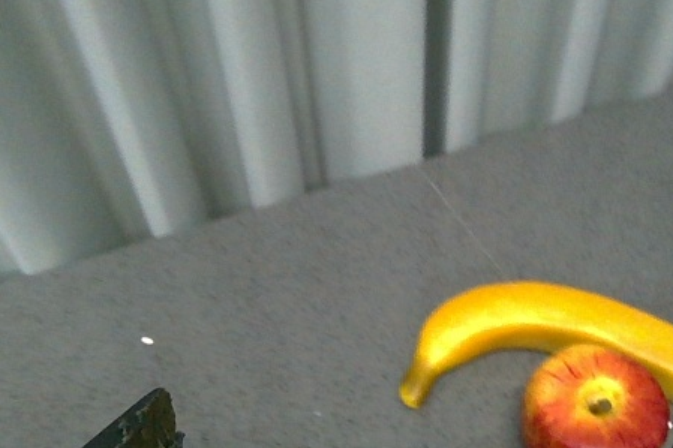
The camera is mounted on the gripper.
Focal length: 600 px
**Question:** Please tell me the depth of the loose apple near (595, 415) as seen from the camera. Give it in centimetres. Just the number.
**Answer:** 27.9

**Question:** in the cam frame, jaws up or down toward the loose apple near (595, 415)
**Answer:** down

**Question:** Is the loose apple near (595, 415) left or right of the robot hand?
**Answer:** right

